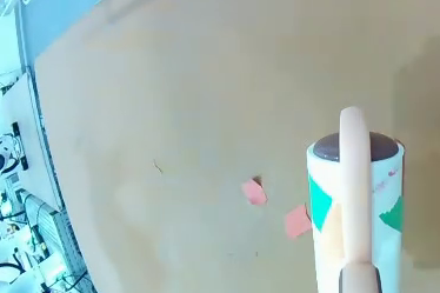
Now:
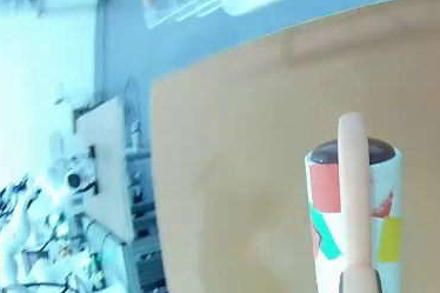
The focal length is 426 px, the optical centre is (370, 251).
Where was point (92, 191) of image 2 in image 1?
[21, 167]
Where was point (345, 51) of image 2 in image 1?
[147, 6]
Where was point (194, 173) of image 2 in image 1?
[73, 140]
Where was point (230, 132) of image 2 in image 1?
[88, 98]
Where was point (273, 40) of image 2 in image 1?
[103, 6]
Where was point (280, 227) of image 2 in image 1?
[134, 183]
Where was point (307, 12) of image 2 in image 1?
out of view
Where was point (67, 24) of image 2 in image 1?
out of view
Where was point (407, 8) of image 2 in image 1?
out of view
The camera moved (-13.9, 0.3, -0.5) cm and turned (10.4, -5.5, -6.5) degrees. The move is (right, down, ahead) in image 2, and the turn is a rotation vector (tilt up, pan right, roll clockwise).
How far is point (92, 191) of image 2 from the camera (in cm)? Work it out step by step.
In image 1: (21, 167)
Lens distortion: too large to triangulate
Depth ≈ 201.8 cm
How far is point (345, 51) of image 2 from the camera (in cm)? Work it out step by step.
In image 1: (147, 6)
Lens distortion: too large to triangulate
Depth ≈ 40.6 cm
